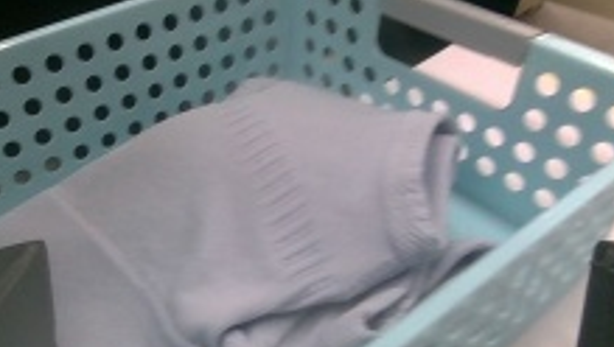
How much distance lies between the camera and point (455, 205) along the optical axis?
28.7 centimetres

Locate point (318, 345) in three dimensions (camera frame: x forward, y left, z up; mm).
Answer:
(184, -3, -53)

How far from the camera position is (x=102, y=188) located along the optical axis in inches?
9.03

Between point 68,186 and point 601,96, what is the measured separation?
0.672 ft

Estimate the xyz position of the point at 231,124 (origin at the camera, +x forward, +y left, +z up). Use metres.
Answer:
(0.233, 0.029, 0.018)

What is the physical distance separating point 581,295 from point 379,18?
0.156m

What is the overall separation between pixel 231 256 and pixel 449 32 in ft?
0.474

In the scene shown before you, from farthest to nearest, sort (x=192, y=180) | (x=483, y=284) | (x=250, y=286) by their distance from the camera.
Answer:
1. (x=192, y=180)
2. (x=250, y=286)
3. (x=483, y=284)

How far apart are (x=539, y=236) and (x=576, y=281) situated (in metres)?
0.104

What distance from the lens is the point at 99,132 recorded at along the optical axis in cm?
29.4

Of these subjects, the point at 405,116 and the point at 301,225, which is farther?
the point at 405,116

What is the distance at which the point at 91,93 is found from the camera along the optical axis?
28.3 centimetres

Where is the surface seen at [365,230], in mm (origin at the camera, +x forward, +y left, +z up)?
(206, -19, -20)

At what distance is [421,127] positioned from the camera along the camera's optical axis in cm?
23.5

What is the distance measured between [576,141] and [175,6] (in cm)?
18.7

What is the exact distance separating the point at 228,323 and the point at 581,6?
142.1cm

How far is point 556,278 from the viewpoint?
0.720ft

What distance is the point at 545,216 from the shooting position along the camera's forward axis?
0.165 m

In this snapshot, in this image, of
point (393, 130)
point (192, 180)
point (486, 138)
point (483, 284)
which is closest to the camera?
point (483, 284)

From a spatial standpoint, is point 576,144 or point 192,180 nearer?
point 192,180

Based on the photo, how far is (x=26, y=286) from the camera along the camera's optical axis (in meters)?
0.080

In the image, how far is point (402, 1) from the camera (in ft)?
0.948

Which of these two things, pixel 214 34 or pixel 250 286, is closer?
pixel 250 286
